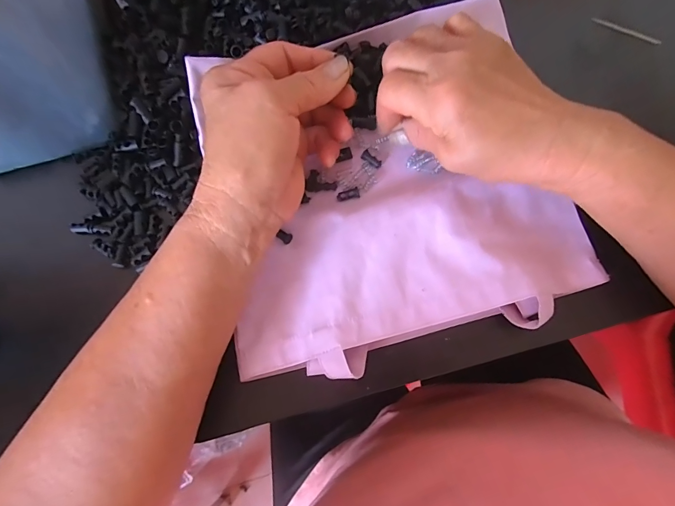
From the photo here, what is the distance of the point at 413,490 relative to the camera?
0.825 feet

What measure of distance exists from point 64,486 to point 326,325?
151mm

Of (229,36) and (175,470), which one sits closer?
(175,470)

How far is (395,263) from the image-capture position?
25.5 centimetres

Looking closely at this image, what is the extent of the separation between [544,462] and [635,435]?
0.223ft

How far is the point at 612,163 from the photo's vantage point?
0.652 ft

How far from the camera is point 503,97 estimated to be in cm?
20.2

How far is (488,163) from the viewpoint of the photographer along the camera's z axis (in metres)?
0.219

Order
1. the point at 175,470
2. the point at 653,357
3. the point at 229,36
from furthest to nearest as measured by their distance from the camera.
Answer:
the point at 653,357
the point at 229,36
the point at 175,470

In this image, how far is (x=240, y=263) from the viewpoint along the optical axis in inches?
8.66

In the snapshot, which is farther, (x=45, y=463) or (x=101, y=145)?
(x=101, y=145)

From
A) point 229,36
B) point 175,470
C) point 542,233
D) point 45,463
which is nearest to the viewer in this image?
point 45,463

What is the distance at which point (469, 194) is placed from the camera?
10.35 inches

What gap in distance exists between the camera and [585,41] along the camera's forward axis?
1.012ft

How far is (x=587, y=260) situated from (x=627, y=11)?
0.302 m

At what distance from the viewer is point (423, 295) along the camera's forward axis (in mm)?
250

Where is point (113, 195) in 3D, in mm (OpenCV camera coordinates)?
(-169, -43, 297)

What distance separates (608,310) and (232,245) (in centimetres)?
26.2

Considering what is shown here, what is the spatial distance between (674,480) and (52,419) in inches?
12.61

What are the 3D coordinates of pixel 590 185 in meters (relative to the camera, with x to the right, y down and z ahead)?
(0.146, -0.039, 0.210)

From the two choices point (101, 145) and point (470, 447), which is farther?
point (101, 145)

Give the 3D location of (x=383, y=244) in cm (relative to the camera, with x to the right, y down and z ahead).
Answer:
(3.2, -0.6, 25.8)

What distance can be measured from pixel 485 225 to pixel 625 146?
0.293 feet
